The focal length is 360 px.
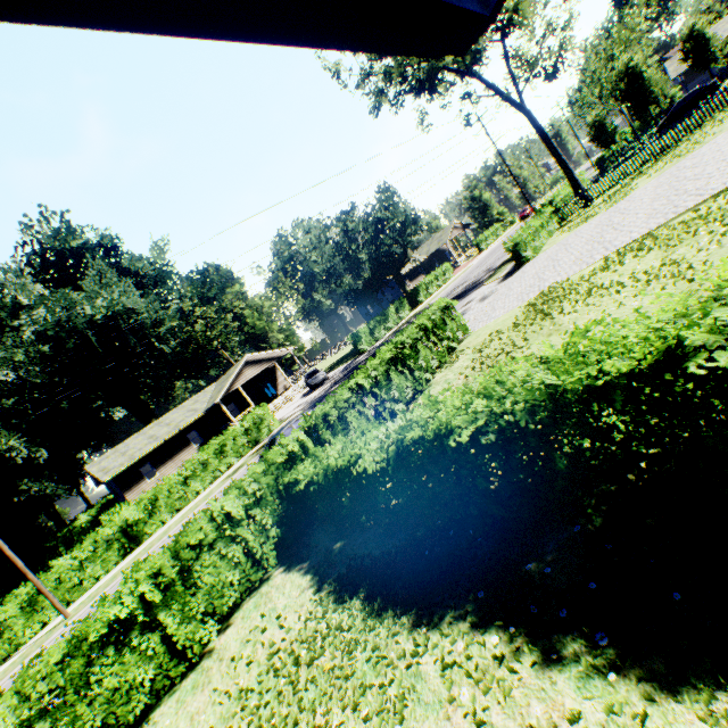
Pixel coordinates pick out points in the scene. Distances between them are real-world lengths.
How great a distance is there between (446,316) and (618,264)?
21.4 feet

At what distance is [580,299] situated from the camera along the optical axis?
927 cm

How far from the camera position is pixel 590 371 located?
318cm

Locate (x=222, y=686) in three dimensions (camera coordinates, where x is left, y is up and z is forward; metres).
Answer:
(2.31, -5.27, 5.95)

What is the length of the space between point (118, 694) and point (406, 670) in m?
5.31

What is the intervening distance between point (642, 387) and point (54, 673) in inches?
352

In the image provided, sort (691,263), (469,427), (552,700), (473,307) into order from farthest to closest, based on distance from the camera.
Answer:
(473,307), (691,263), (469,427), (552,700)

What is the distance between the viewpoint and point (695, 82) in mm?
74812

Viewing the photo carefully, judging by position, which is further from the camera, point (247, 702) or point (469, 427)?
point (247, 702)

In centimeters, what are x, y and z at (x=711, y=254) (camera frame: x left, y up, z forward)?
(-681, 215, 713)

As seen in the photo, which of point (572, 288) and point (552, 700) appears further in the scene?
point (572, 288)

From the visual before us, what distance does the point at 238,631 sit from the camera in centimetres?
704

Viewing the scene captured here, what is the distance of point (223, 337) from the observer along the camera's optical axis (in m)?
54.1

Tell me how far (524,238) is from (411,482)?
20877mm

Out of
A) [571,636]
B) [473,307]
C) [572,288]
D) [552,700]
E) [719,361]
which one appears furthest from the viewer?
[473,307]

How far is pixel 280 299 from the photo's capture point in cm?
7144

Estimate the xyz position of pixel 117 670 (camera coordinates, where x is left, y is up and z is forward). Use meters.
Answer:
(4.20, -5.23, 6.21)

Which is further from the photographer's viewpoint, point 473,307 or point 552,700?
point 473,307

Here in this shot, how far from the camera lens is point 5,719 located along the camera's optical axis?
5516 millimetres

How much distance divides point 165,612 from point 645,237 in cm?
1471

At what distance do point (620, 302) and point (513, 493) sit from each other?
5.89m

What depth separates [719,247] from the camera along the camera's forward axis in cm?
711

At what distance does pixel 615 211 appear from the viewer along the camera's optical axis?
55.7 ft
